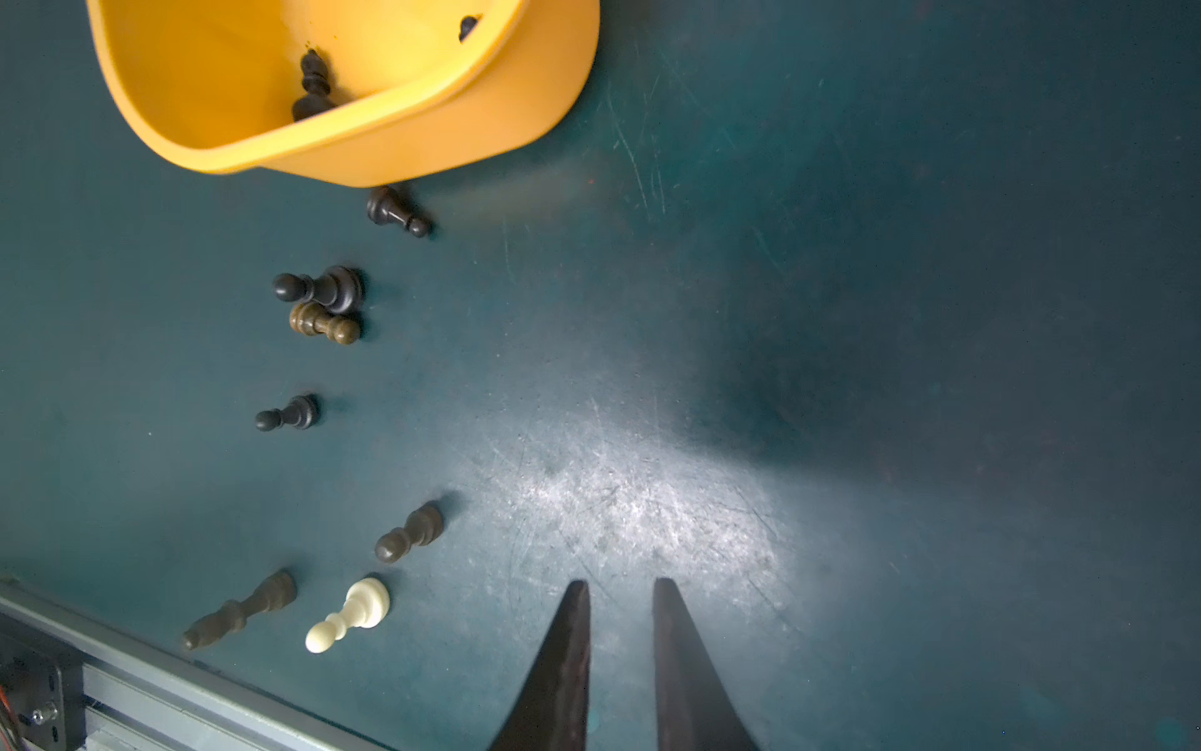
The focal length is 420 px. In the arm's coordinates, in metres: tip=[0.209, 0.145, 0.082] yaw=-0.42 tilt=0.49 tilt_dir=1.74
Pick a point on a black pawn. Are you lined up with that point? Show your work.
Black pawn: at (298, 415)
Going straight down, the gripper lands at: (608, 610)
Error right in the picture ≈ -0.179 m
Error up in the picture ≈ 0.022 m
Picture right, in the arm's axes = (cos(yaw), sin(yaw)) = (cos(-0.42), sin(-0.42)) = (0.913, -0.408)
Picture up, in the arm's axes = (-sin(yaw), cos(yaw)) = (0.408, 0.913)
Move = error right × picture right + error up × picture up = -0.179 × (0.913, -0.408) + 0.022 × (0.408, 0.913) = (-0.154, 0.093) m
New position = tip + move = (0.209, 0.145) + (-0.154, 0.093) = (0.055, 0.238) m
Distance to move = √((-0.154)² + 0.093²) = 0.180 m
Lined up (within 0.02 m)? 0.180 ≥ 0.02, so no
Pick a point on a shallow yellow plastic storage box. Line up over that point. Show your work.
Shallow yellow plastic storage box: at (444, 102)
Going straight down, the gripper lands at: (608, 610)
Error right in the picture ≈ -0.050 m
Error up in the picture ≈ 0.117 m
Picture right, in the arm's axes = (cos(yaw), sin(yaw)) = (cos(-0.42), sin(-0.42)) = (0.913, -0.408)
Picture up, in the arm's axes = (-sin(yaw), cos(yaw)) = (0.408, 0.913)
Move = error right × picture right + error up × picture up = -0.050 × (0.913, -0.408) + 0.117 × (0.408, 0.913) = (0.002, 0.127) m
New position = tip + move = (0.209, 0.145) + (0.002, 0.127) = (0.211, 0.272) m
Distance to move = √(0.002² + 0.127²) = 0.127 m
Lined up already (within 0.02 m)? 0.127 ≥ 0.02, so no
